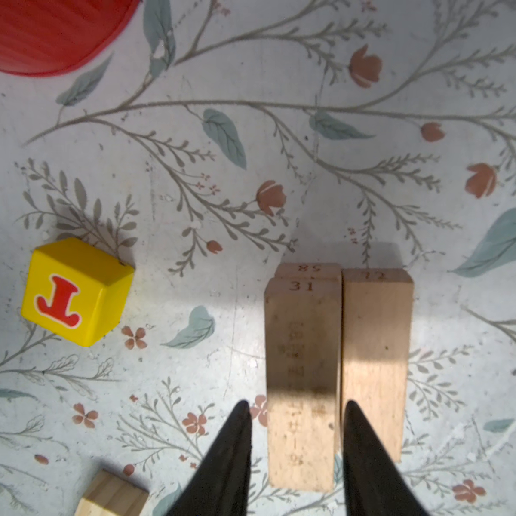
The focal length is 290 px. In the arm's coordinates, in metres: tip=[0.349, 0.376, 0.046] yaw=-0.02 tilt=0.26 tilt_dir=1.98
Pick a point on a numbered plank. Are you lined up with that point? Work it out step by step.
Numbered plank: pixel (302, 303)
Where the gripper would land: (296, 403)
Gap right in the image ~ 0.002 m
Gap up in the image ~ 0.035 m
Image right, in the arm's axes = (cos(yaw), sin(yaw)) = (cos(-0.02), sin(-0.02)) = (1.000, -0.020)
Image up, in the arm's axes = (-sin(yaw), cos(yaw)) = (0.020, 1.000)
Move = gap right * image right + gap up * image up = 0.002 * (1.000, -0.020) + 0.035 * (0.020, 1.000) = (0.003, 0.035) m
Goal = tip + move = (0.349, 0.376) + (0.003, 0.035) = (0.352, 0.411) m
Length of the move = sqrt(0.003**2 + 0.035**2) = 0.035 m
Lined up (within 0.02 m)? 0.035 >= 0.02, so no
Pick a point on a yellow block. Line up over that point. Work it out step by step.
Yellow block: pixel (78, 284)
Where the gripper would land: (296, 403)
Gap right in the image ~ -0.082 m
Gap up in the image ~ 0.035 m
Image right, in the arm's axes = (cos(yaw), sin(yaw)) = (cos(-0.02), sin(-0.02)) = (1.000, -0.020)
Image up, in the arm's axes = (-sin(yaw), cos(yaw)) = (0.020, 1.000)
Move = gap right * image right + gap up * image up = -0.082 * (1.000, -0.020) + 0.035 * (0.020, 1.000) = (-0.081, 0.037) m
Goal = tip + move = (0.349, 0.376) + (-0.081, 0.037) = (0.268, 0.413) m
Length of the move = sqrt((-0.081)**2 + 0.037**2) = 0.089 m
Already lined up (within 0.02 m)? 0.089 >= 0.02, so no
